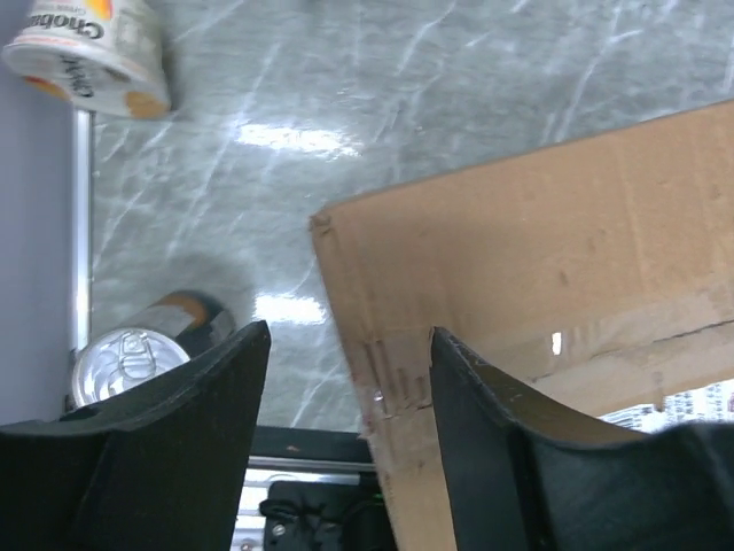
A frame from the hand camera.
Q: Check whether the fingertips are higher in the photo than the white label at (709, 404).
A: Yes.
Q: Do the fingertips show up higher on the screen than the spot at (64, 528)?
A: Yes.
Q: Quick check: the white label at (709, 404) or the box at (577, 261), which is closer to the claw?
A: The box — that one's closer.
